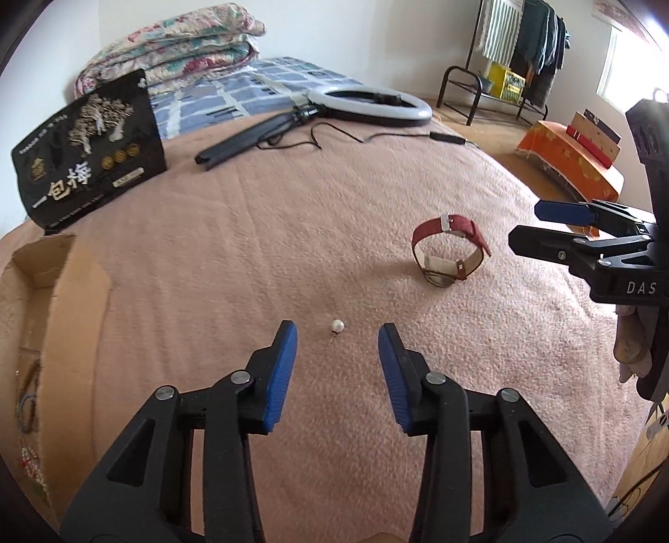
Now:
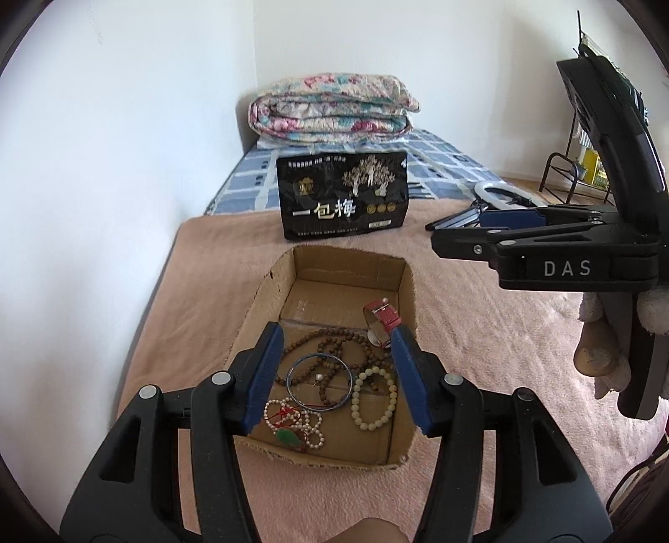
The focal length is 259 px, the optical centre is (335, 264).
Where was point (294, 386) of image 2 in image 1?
out of view
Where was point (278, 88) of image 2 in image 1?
[100, 54]
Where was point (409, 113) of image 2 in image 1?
[251, 38]
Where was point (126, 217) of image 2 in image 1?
out of view
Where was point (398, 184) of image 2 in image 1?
[136, 115]
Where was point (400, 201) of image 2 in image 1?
[143, 137]
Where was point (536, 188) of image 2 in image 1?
[432, 105]
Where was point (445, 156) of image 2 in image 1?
[296, 74]
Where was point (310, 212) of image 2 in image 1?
[47, 197]
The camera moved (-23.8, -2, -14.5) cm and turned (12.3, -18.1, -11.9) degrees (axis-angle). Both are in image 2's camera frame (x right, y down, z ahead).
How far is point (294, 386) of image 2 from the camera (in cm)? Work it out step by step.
Same point in image 1: out of view, so can't triangulate
Depth by eye ≈ 25.4 cm
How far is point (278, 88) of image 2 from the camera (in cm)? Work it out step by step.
Same point in image 1: (100, 54)
Lens distortion: too large to triangulate
Depth by eye ≈ 83.2 cm
